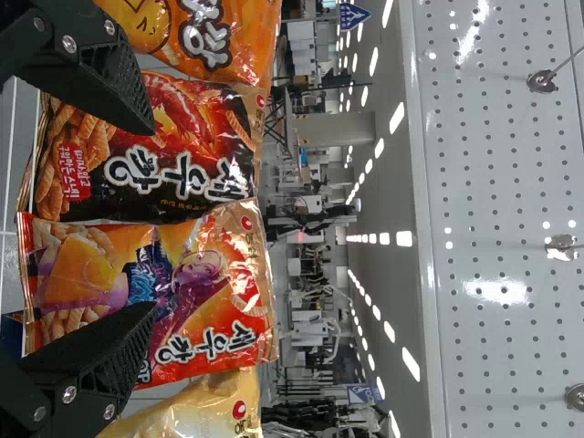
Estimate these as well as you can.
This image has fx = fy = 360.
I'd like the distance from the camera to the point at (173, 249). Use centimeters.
32.2 centimeters or so.
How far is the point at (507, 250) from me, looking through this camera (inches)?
Maybe 14.3 inches.
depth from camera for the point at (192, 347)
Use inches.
Its depth is about 12.6 inches.
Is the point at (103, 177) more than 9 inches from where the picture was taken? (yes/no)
yes
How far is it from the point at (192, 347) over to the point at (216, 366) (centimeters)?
Looks like 3.2 centimeters.
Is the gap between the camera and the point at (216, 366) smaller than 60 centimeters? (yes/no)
yes
